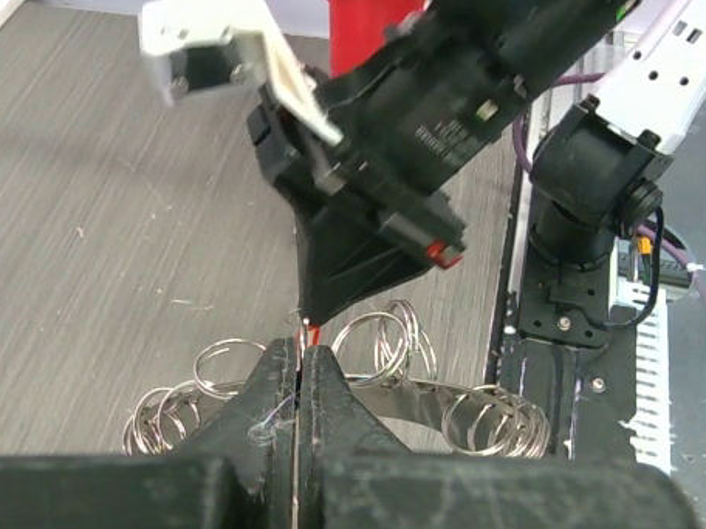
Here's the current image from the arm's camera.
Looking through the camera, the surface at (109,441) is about 46 cm away.
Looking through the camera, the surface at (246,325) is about 51 cm away.
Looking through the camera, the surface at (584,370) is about 49 cm away.
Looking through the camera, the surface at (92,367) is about 49 cm away.
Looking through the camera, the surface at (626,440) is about 46 cm away.
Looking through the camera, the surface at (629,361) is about 49 cm away.
